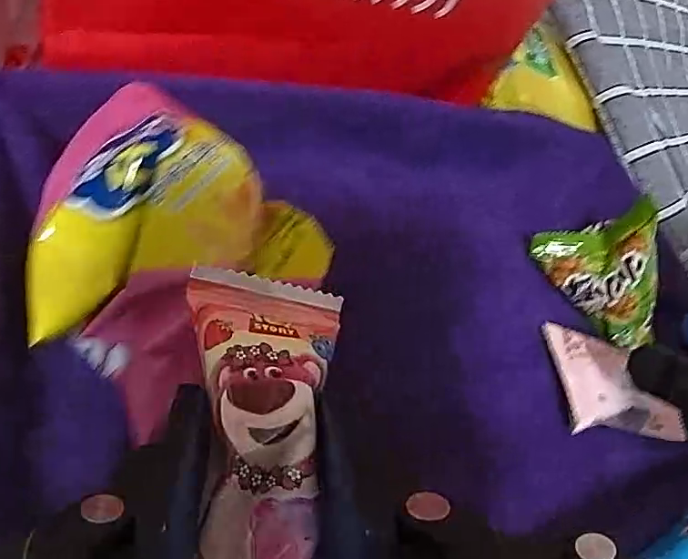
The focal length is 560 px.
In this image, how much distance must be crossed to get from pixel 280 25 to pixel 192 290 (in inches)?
5.00

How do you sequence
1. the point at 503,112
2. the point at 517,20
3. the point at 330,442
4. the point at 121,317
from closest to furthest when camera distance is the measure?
the point at 330,442, the point at 121,317, the point at 517,20, the point at 503,112

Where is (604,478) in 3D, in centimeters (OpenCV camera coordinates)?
(11.8, 8.7, 21.8)

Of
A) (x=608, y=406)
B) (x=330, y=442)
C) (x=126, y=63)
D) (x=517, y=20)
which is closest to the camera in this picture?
(x=330, y=442)

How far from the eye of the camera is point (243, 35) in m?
0.198

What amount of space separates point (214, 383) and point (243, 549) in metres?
0.034

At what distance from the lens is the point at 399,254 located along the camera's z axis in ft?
0.777

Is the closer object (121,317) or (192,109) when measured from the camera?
(121,317)

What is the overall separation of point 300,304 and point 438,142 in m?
0.160

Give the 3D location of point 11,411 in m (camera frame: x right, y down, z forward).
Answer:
(-0.082, 0.034, 0.120)

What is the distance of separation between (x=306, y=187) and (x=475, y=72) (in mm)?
110

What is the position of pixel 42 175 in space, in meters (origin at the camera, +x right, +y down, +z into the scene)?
(-0.101, -0.035, 0.167)

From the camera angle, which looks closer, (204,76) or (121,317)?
(121,317)

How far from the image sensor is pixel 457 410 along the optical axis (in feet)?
0.678

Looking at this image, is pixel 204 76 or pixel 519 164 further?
pixel 519 164

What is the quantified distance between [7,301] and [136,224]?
48 millimetres

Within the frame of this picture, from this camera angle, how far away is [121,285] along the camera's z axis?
0.128 m

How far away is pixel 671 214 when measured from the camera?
0.300 meters

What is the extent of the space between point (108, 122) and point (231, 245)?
4.7cm

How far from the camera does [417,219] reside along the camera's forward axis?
25.2cm

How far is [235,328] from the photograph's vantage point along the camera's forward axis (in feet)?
0.388

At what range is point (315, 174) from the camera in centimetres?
23.7

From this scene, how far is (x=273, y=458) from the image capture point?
0.103 meters
